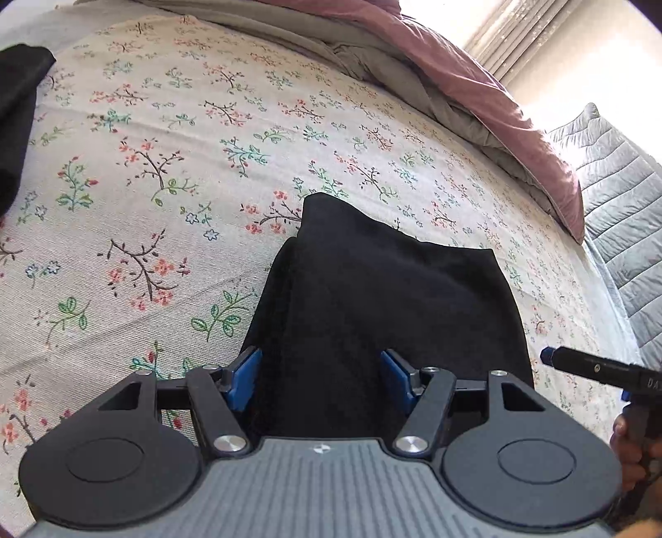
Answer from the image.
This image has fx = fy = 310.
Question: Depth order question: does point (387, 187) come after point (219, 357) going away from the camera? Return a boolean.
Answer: True

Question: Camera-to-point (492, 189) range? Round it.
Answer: 57cm.

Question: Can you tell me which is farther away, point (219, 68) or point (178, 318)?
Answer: Point (219, 68).

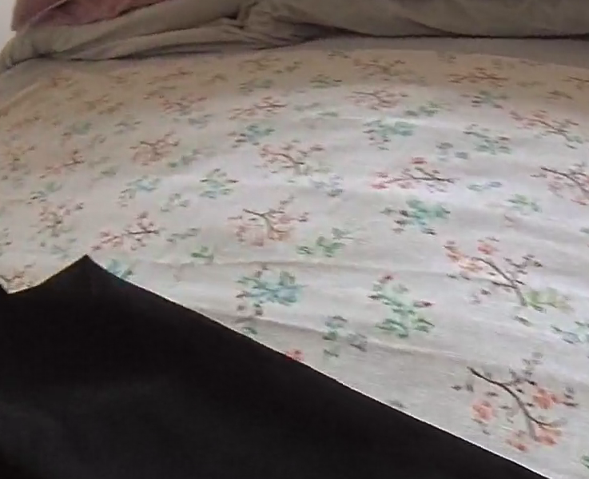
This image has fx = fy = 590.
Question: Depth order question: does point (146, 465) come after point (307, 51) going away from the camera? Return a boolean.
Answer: False

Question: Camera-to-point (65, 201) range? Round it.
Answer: 53cm.

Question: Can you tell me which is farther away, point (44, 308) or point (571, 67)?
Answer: Point (571, 67).

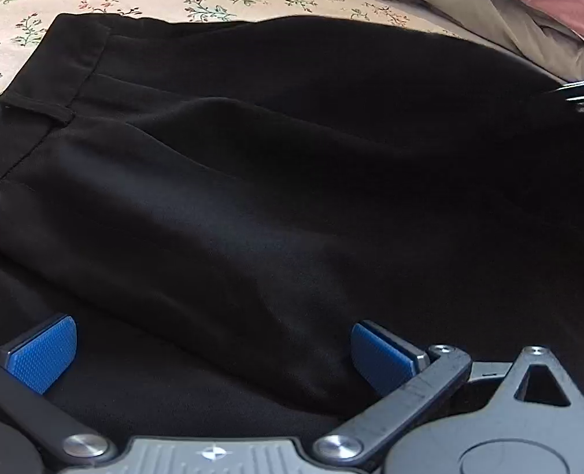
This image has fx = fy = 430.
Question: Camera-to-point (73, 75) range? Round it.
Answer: 20cm.

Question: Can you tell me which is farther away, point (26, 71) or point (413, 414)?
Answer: Point (26, 71).

